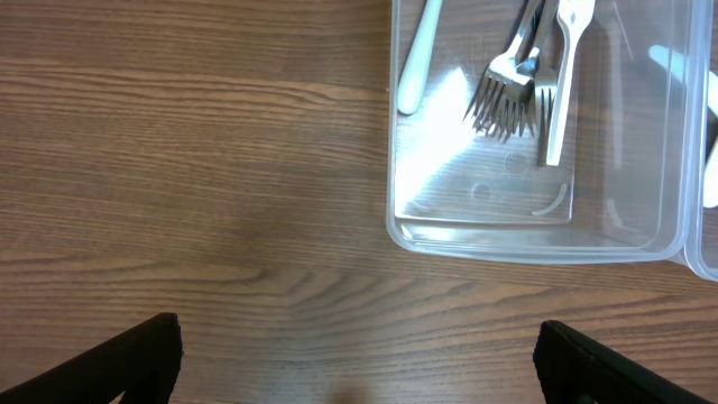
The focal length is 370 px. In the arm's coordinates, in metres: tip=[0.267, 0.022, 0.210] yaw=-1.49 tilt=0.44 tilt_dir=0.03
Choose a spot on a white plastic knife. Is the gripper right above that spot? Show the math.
White plastic knife: at (656, 54)
Where the gripper would land: (352, 240)
Error right in the image ≈ 0.262 m
Error up in the image ≈ 0.163 m
Image right, in the arm's axes = (cos(yaw), sin(yaw)) = (cos(-1.49), sin(-1.49)) = (0.081, -0.997)
Image up, in the arm's axes = (-sin(yaw), cos(yaw)) = (0.997, 0.081)
Move = error right * image right + error up * image up = 0.262 * (0.081, -0.997) + 0.163 * (0.997, 0.081) = (0.184, -0.248) m
Goal = tip + move = (0.267, 0.022) + (0.184, -0.248) = (0.451, -0.226) m
Length of the move = sqrt(0.184^2 + (-0.248)^2) = 0.309 m
Lined up (within 0.02 m)? 0.309 >= 0.02, so no
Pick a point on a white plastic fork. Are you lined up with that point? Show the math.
White plastic fork: at (572, 24)
Where the gripper would land: (352, 240)
Error right in the image ≈ 0.181 m
Error up in the image ≈ 0.183 m
Image right, in the arm's axes = (cos(yaw), sin(yaw)) = (cos(-1.49), sin(-1.49)) = (0.081, -0.997)
Image up, in the arm's axes = (-sin(yaw), cos(yaw)) = (0.997, 0.081)
Move = error right * image right + error up * image up = 0.181 * (0.081, -0.997) + 0.183 * (0.997, 0.081) = (0.197, -0.166) m
Goal = tip + move = (0.267, 0.022) + (0.197, -0.166) = (0.464, -0.144) m
Length of the move = sqrt(0.197^2 + (-0.166)^2) = 0.258 m
Lined up (within 0.02 m)? 0.258 >= 0.02, so no
